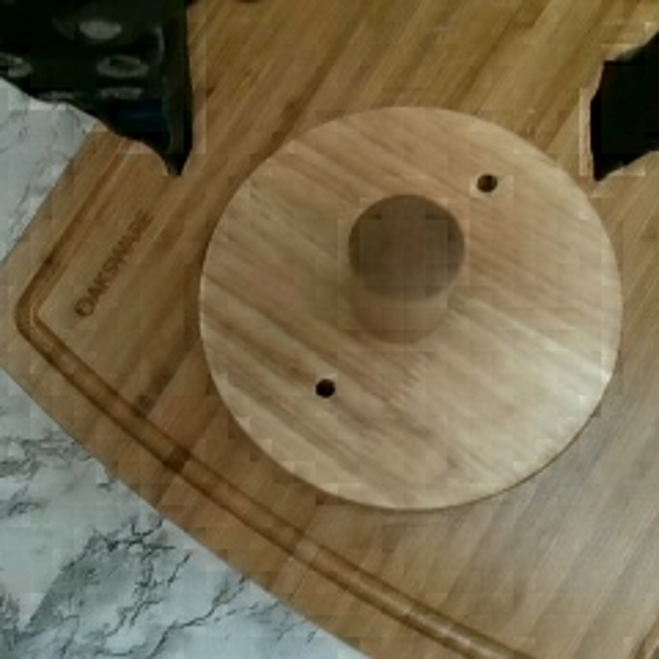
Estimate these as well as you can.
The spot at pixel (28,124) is zero inches above the counter.
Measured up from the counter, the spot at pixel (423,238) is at four inches.
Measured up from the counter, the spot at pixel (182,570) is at zero inches.
